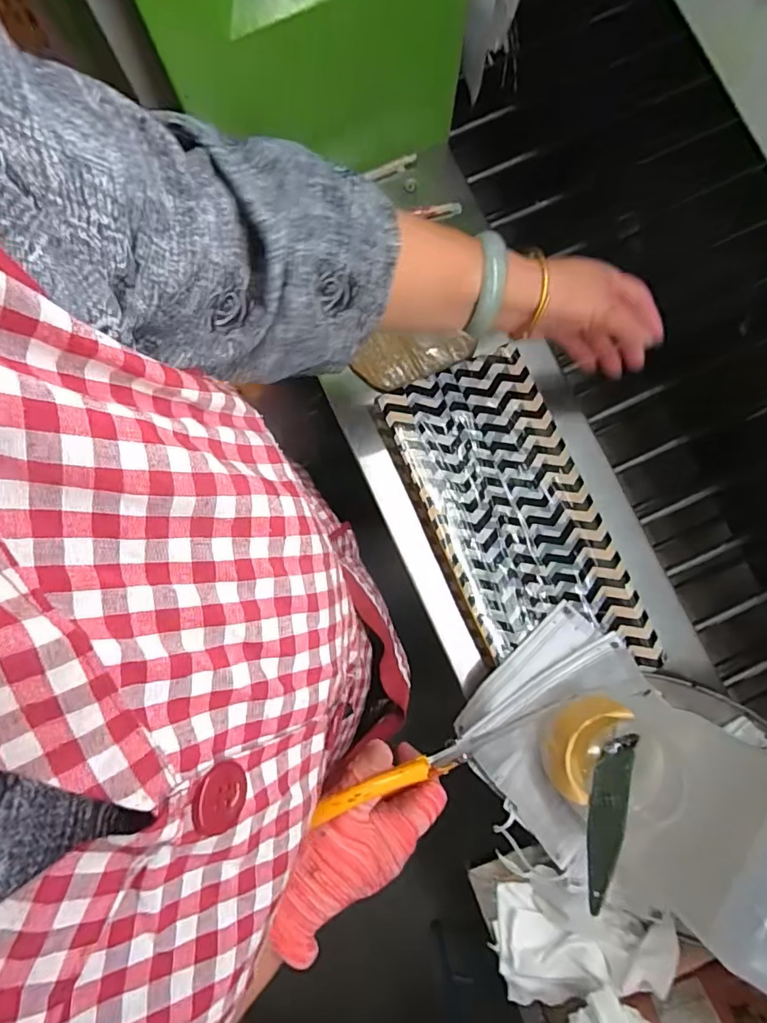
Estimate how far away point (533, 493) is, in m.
0.483
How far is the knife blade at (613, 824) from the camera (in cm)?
39.5
